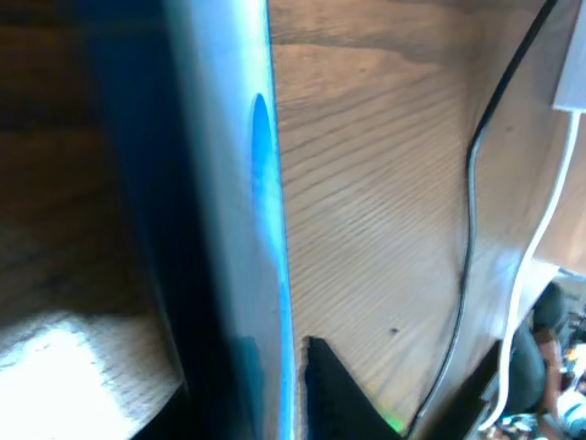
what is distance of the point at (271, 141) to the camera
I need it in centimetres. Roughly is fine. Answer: 11 centimetres
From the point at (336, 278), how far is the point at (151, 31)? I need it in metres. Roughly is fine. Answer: 0.12 metres
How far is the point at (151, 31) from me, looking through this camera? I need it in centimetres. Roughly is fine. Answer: 8 centimetres
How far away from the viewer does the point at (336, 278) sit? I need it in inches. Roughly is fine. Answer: 7 inches
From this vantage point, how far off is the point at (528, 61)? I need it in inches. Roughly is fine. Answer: 10 inches
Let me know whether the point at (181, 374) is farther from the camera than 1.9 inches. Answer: yes
